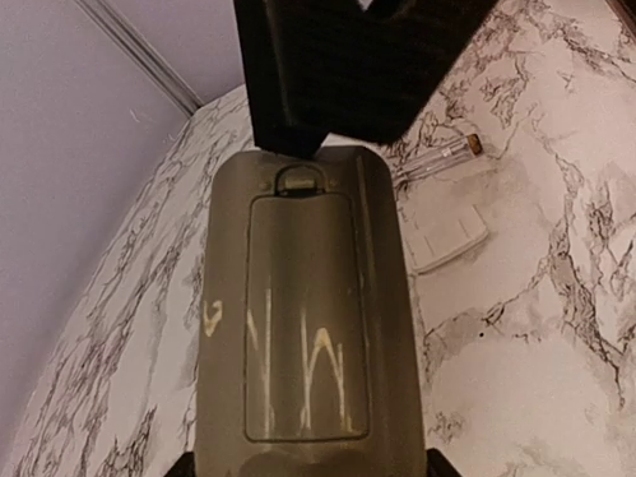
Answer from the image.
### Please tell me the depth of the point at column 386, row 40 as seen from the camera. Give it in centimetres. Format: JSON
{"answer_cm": 4.8}

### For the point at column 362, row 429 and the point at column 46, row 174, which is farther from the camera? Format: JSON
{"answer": "point at column 46, row 174"}

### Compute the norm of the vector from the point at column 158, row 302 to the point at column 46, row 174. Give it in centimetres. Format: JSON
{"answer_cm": 36.5}

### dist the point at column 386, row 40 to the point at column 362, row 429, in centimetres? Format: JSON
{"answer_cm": 6.6}

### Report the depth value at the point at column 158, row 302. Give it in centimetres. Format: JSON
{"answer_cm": 41.2}

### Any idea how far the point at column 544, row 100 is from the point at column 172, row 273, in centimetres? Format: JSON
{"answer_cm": 37.9}

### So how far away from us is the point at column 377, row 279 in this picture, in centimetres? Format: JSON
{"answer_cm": 9.3}

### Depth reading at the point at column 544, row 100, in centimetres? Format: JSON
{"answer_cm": 27.2}

